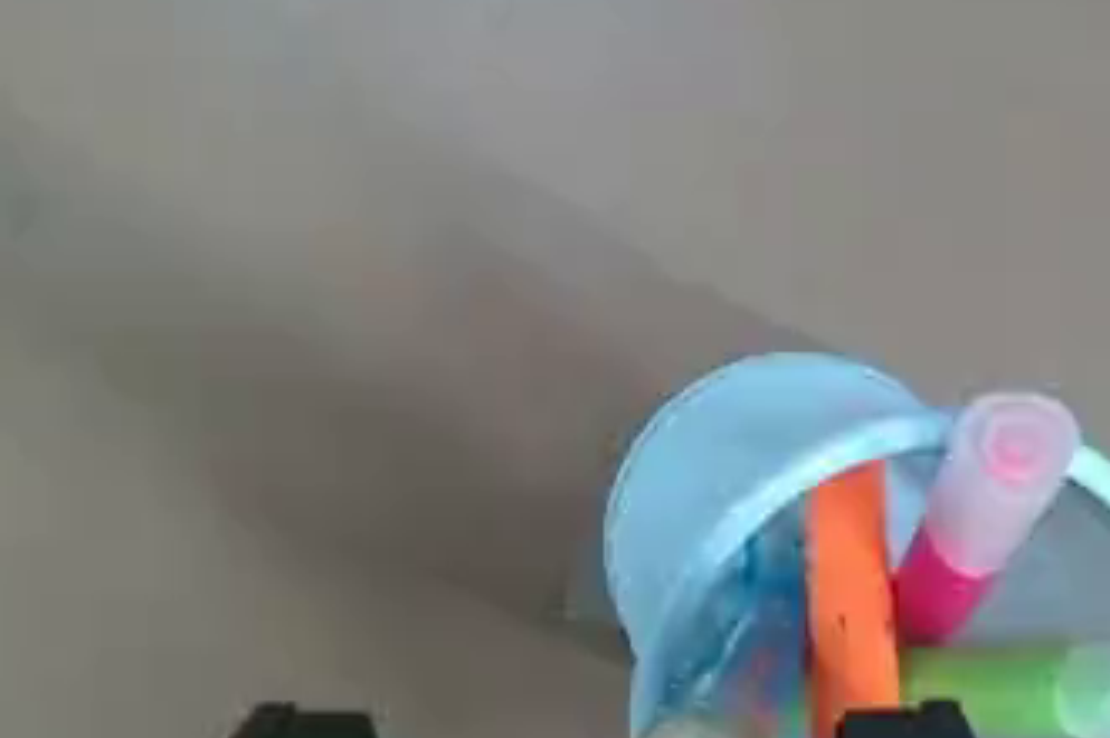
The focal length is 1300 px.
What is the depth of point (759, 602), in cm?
19.9
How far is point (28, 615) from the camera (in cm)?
25.8
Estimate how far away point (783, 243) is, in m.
0.27
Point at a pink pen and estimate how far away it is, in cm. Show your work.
Pixel: (1014, 441)
Endpoints: (931, 499), (1020, 539)
Size in the image = sqrt((1020 - 931)**2 + (539 - 499)**2) = 98 px
Actual size ~ 1.3 cm
Distance from the camera = focal length * actual size / size in the image = 1300 * 1.3 / 98 = 17.2 cm
